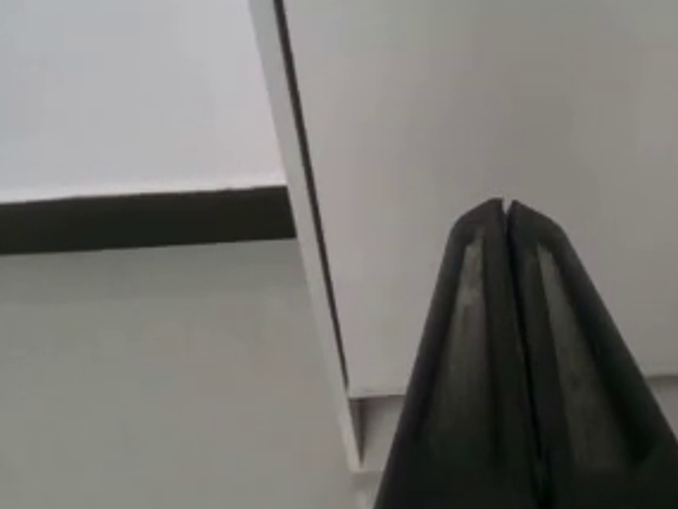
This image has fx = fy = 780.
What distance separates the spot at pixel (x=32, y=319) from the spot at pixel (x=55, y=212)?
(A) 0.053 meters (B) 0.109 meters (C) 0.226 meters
B
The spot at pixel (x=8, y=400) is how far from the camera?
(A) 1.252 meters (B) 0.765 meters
B
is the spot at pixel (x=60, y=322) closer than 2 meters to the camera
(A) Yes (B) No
A
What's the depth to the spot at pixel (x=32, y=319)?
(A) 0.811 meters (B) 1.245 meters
A
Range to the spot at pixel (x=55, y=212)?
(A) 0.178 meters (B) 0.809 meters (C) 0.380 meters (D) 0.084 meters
B
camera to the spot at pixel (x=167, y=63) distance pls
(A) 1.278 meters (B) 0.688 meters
B
